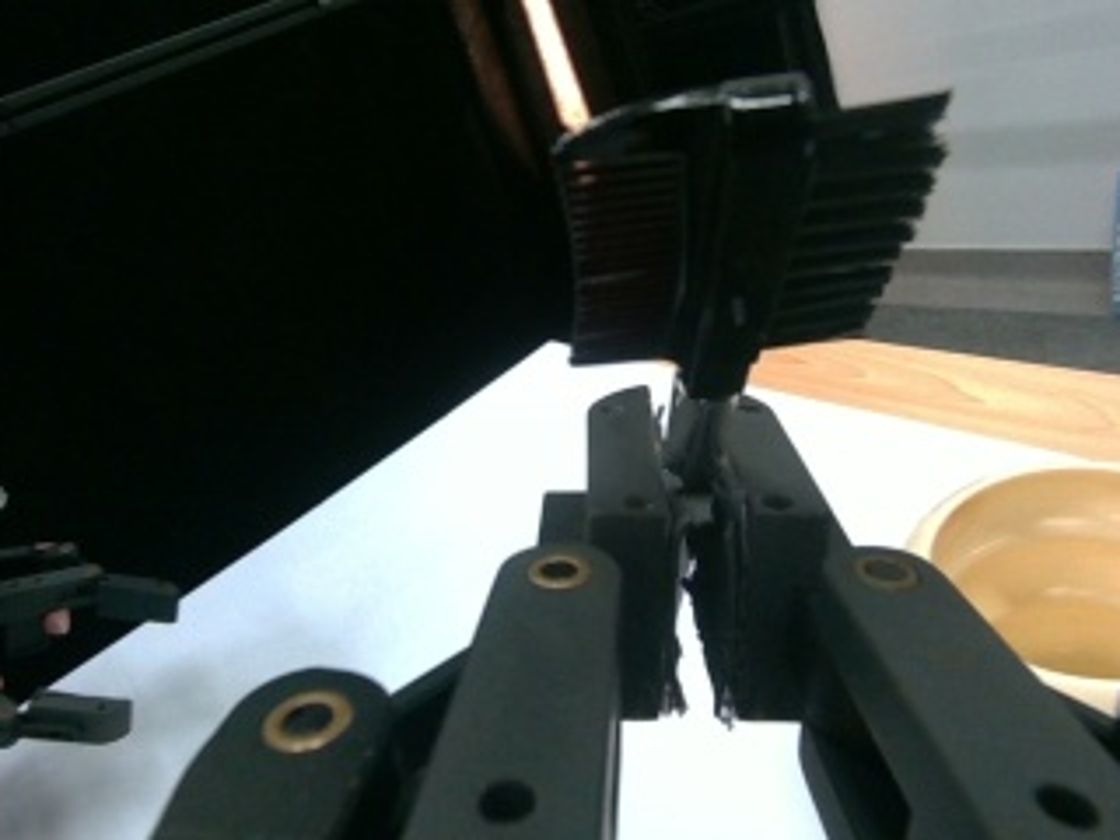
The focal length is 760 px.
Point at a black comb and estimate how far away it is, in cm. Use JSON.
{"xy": [747, 197], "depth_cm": 6.5}
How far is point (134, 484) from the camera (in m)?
1.061
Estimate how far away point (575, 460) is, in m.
0.522
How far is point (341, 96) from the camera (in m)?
1.151
